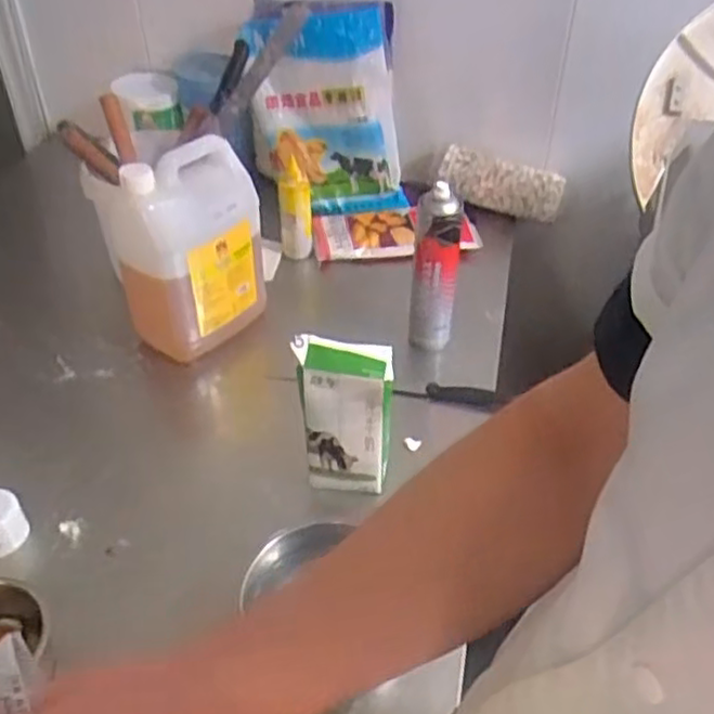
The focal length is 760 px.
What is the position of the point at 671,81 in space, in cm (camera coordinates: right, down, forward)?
(49.3, -43.3, 114.4)

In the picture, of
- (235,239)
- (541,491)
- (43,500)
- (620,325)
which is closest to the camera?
(620,325)

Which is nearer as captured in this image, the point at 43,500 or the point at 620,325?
the point at 620,325

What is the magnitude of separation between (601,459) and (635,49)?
151.5cm

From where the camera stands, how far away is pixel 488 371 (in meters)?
1.18

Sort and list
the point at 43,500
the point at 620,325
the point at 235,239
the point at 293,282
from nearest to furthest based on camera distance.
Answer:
the point at 620,325
the point at 43,500
the point at 235,239
the point at 293,282

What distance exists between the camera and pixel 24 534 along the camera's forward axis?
922 mm

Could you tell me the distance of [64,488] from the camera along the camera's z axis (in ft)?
3.19

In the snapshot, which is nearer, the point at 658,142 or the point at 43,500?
the point at 43,500

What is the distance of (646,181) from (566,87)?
0.56m

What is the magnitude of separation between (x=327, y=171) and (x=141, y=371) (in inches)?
21.86

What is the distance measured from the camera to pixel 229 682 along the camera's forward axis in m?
0.42

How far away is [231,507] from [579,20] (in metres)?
1.20

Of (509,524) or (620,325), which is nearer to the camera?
(620,325)

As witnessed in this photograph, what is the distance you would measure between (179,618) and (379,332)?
745 mm

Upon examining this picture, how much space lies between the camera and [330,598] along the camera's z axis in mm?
427

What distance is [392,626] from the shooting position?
42.6 cm

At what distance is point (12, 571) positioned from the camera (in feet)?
3.00

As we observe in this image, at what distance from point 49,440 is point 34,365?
7.47 inches

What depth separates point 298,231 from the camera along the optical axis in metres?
1.41

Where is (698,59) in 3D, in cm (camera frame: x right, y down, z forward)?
(53.4, -46.7, 113.6)

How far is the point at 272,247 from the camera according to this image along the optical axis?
54.60 inches

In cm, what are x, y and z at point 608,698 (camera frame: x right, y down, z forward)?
(8.5, 11.5, 24.7)
